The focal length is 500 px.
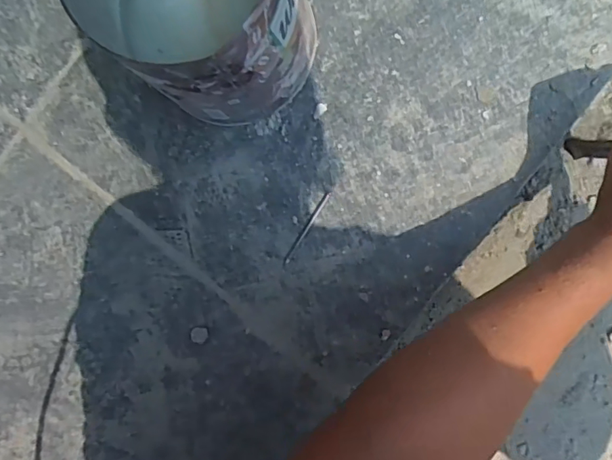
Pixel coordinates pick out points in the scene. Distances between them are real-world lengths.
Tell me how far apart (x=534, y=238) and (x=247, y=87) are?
293 mm

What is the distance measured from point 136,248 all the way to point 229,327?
0.373ft

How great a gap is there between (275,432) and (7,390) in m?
0.262

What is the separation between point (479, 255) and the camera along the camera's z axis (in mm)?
464

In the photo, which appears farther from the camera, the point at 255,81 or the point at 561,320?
the point at 255,81

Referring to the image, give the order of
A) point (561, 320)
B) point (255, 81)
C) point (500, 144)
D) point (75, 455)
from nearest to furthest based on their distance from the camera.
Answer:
point (561, 320) < point (255, 81) < point (500, 144) < point (75, 455)

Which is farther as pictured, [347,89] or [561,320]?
[347,89]

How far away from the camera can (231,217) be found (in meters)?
0.451

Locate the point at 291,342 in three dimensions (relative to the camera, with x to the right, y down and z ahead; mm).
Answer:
(-12, 99, 441)

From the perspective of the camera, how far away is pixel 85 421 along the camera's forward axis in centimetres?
46.6

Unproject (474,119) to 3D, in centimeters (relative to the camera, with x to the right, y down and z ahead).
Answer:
(14.3, -9.4, 42.6)

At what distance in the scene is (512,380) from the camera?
296 millimetres

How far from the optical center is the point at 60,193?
47.8 cm

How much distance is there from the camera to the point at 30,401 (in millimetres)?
475

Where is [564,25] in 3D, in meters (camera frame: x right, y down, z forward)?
(0.217, -0.171, 0.419)

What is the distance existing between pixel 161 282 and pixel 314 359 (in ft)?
0.510

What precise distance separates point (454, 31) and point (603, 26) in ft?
0.392

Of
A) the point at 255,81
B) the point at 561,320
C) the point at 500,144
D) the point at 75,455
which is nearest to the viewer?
the point at 561,320

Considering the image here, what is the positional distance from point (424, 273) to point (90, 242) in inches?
12.12

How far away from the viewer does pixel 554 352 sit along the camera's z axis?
30.4 cm

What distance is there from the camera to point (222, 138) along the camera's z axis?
1.496 ft

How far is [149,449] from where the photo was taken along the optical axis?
1.506 feet

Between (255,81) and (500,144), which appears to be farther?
(500,144)
